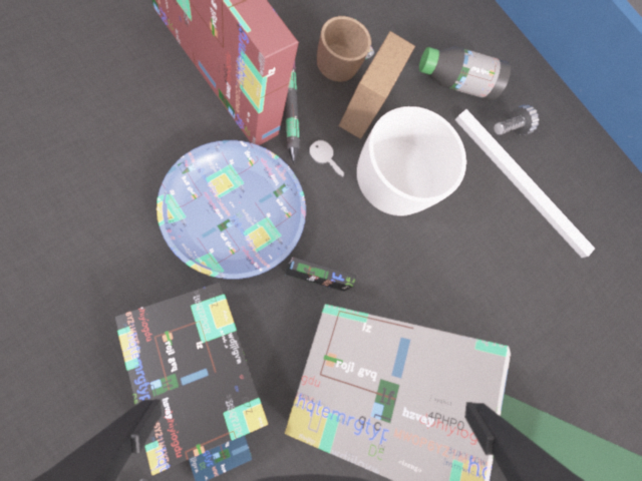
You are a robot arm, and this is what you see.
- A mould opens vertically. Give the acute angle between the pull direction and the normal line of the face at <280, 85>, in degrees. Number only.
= 90
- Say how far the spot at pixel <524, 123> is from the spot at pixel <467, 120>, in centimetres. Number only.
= 7
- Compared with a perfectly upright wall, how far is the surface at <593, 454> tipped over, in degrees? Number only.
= 29
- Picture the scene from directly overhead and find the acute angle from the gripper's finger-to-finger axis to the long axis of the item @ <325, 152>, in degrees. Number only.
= 47
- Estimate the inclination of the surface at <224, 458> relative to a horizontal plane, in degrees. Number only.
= 0
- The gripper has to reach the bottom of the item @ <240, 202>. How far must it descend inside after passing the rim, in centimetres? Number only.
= 2
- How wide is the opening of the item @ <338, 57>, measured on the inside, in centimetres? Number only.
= 5
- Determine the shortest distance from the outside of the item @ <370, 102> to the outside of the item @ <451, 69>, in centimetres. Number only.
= 5
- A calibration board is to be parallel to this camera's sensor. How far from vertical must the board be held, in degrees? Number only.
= 72
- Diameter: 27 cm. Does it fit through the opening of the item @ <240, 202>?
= No.
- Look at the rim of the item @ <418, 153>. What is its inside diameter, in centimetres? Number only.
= 10
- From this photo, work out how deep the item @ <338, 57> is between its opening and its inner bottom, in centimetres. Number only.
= 4
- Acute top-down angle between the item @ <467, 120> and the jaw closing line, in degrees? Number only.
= 47
